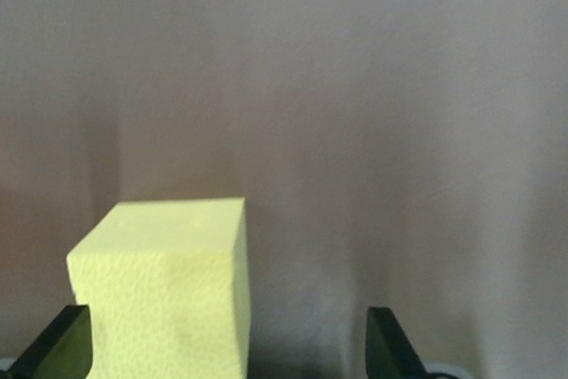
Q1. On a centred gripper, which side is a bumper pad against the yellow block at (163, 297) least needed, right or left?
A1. right

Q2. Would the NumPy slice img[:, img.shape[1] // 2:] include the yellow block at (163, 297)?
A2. no

